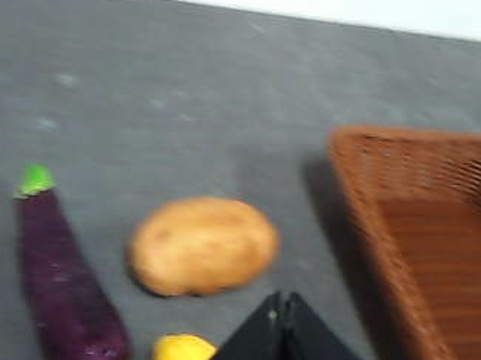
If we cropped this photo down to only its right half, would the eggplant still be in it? no
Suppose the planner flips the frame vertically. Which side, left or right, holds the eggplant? left
